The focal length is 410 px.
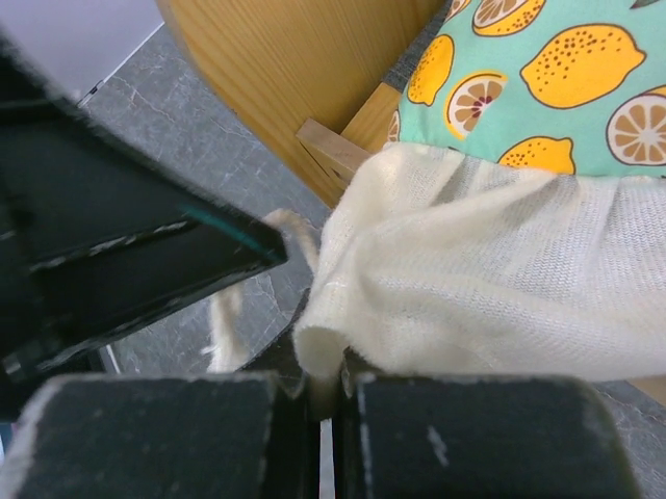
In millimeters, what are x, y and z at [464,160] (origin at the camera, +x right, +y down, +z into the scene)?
(41, -27, 124)

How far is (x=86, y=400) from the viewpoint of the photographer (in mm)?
33

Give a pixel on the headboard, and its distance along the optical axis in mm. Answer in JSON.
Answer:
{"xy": [281, 73], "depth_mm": 142}

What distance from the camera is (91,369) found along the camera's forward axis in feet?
0.940

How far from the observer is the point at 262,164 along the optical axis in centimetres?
29.6

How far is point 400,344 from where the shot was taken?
100 mm

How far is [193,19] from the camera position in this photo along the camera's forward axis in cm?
11.0

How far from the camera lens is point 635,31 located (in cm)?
10.0

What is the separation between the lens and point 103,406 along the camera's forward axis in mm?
33

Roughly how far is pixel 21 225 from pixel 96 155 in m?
0.026

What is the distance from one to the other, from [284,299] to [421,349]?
0.548 ft

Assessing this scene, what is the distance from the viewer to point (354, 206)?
12.0 centimetres

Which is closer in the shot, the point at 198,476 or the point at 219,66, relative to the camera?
the point at 198,476

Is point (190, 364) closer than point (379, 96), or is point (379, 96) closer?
point (379, 96)

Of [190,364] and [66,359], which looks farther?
[190,364]

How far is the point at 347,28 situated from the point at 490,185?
83mm

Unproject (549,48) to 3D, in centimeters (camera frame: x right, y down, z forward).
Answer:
(6.1, -5.6, 11.2)

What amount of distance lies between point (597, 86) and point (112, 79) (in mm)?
423
